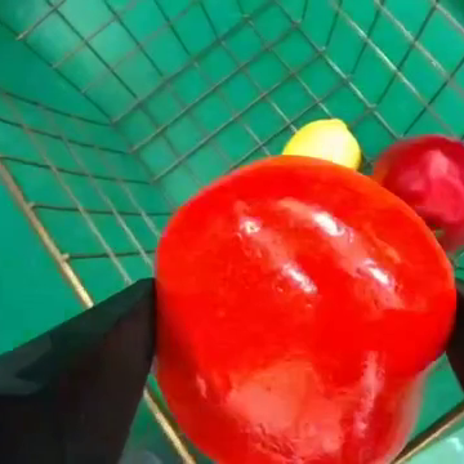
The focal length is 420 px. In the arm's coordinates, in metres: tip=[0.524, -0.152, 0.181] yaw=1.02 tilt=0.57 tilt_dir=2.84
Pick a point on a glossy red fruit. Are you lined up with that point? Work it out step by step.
Glossy red fruit: pixel (302, 303)
Where the gripper would land: (310, 303)
Offset right in the image ≈ 0.000 m
Offset up in the image ≈ 0.000 m
Image right, in the arm's axes = (cos(yaw), sin(yaw)) = (cos(1.02), sin(1.02)) = (0.523, 0.852)
Image up, in the arm's axes = (-sin(yaw), cos(yaw)) = (-0.852, 0.523)
Move = offset right × image right + offset up × image up = 0.000 × (0.523, 0.852) + 0.000 × (-0.852, 0.523) = (0.000, 0.000) m
Goal = tip + move = (0.524, -0.152) + (0.000, 0.000) = (0.524, -0.152) m
Distance to move = √(0.000² + 0.000²) = 0.000 m
Lined up (within 0.02 m)? 0.000 < 0.02, so yes
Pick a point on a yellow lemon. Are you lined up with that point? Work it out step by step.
Yellow lemon: pixel (324, 142)
Where the gripper would land: (310, 303)
Offset right in the image ≈ 0.002 m
Offset up in the image ≈ 0.096 m
Image right, in the arm's axes = (cos(yaw), sin(yaw)) = (cos(1.02), sin(1.02)) = (0.523, 0.852)
Image up, in the arm's axes = (-sin(yaw), cos(yaw)) = (-0.852, 0.523)
Move = offset right × image right + offset up × image up = 0.002 × (0.523, 0.852) + 0.096 × (-0.852, 0.523) = (-0.081, 0.052) m
Goal = tip + move = (0.524, -0.152) + (-0.081, 0.052) = (0.443, -0.100) m
Distance to move = √((-0.081)² + 0.052²) = 0.096 m
Lined up (within 0.02 m)? 0.096 ≥ 0.02, so no
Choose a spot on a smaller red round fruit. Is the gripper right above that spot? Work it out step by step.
Smaller red round fruit: pixel (435, 183)
Where the gripper would land: (310, 303)
Offset right in the image ≈ 0.059 m
Offset up in the image ≈ 0.063 m
Image right, in the arm's axes = (cos(yaw), sin(yaw)) = (cos(1.02), sin(1.02)) = (0.523, 0.852)
Image up, in the arm's axes = (-sin(yaw), cos(yaw)) = (-0.852, 0.523)
Move = offset right × image right + offset up × image up = 0.059 × (0.523, 0.852) + 0.063 × (-0.852, 0.523) = (-0.023, 0.083) m
Goal = tip + move = (0.524, -0.152) + (-0.023, 0.083) = (0.501, -0.069) m
Distance to move = √((-0.023)² + 0.083²) = 0.086 m
Lined up (within 0.02 m)? 0.086 ≥ 0.02, so no
